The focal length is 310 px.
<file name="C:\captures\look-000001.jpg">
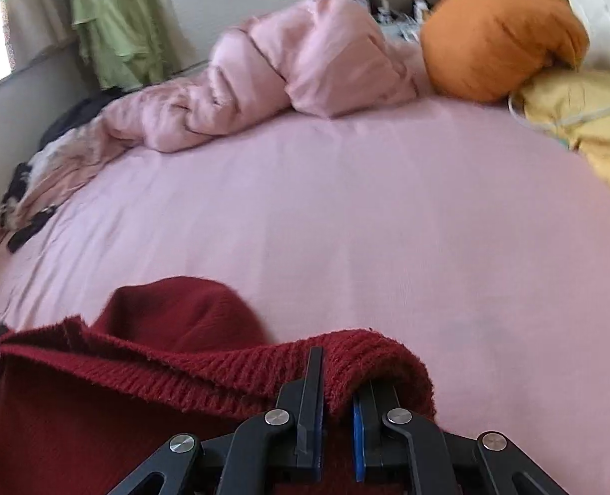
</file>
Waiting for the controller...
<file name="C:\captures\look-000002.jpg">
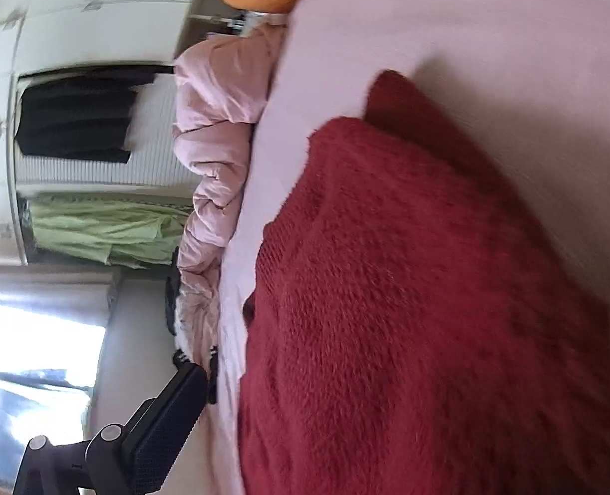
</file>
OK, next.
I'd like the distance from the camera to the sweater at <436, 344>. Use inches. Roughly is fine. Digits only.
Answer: 4
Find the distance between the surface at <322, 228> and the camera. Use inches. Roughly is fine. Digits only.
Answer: 6
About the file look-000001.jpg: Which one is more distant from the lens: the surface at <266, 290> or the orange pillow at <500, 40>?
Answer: orange pillow at <500, 40>
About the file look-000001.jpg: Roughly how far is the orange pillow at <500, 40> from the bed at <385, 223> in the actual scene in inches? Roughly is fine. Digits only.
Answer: 16
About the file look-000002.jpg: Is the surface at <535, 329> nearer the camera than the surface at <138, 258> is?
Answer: yes
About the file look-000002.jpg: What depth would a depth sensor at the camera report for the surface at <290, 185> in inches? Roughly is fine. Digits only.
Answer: 13
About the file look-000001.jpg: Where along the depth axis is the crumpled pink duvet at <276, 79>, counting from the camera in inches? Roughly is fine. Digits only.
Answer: 21
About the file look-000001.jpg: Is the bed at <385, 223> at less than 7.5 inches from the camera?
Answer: no
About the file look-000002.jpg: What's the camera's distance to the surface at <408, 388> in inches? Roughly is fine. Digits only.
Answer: 4
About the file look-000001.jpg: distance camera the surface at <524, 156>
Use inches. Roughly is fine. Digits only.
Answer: 13
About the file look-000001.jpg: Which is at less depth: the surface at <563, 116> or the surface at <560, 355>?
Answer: surface at <560, 355>
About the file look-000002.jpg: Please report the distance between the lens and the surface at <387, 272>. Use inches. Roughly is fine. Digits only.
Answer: 4
